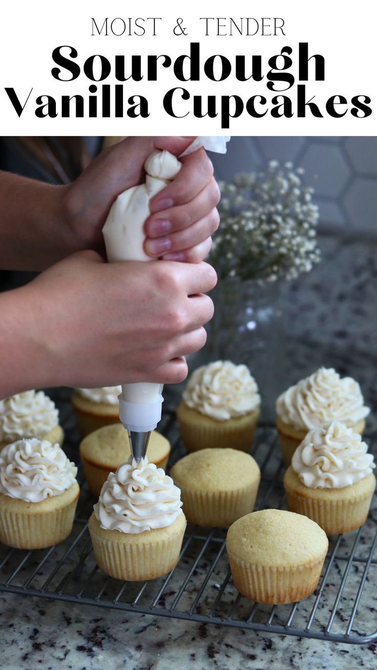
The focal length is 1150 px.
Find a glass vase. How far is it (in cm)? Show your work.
Position in the image: (249, 335)
Endpoints: (233, 280), (273, 420)
Size in the image = √((273 − 233)² + (420 − 280)²) = 146 px
Physical size ≈ 13.4 cm
Depth = focal length × physical size / size in the image = 1150 × 13.4 / 146 = 105.5 cm
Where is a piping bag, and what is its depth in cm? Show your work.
Position in the image: (131, 249)
Endpoints: (134, 457), (153, 152)
Size in the image = √((153 − 134)² + (457 − 152)²) = 306 px
Physical size ≈ 18.4 cm
Depth = focal length × physical size / size in the image = 1150 × 18.4 / 306 = 69.2 cm
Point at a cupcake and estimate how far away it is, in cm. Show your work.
Position in the image: (137, 523)
Endpoints: (132, 581), (142, 459)
Size in the image = √((142 − 132)² + (581 − 459)²) = 122 px
Physical size ≈ 8.5 cm
Depth = focal length × physical size / size in the image = 1150 × 8.5 / 122 = 80.1 cm
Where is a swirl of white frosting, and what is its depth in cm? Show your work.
Position in the image: (322, 401)
Endpoints: (276, 407), (362, 396)
Size in the image = √((362 − 276)² + (407 − 396)²) = 87 px
Physical size ≈ 7.0 cm
Depth = focal length × physical size / size in the image = 1150 × 7.0 / 87 = 92.5 cm
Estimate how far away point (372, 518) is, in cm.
87.2
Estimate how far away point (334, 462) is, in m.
0.844
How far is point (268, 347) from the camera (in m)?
1.063
